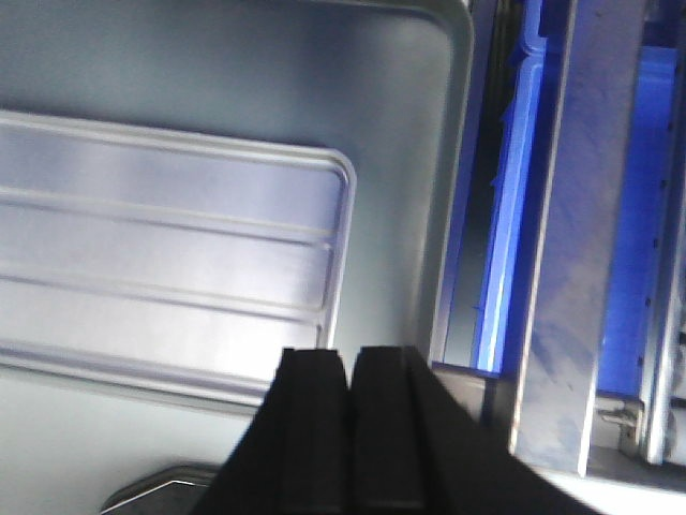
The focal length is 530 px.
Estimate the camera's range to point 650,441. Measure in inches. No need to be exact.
That's 10 inches.

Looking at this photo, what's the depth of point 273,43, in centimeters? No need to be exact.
The depth is 29 centimeters.

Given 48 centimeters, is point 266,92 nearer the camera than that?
yep

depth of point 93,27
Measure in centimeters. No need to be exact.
Estimated at 30 centimeters.

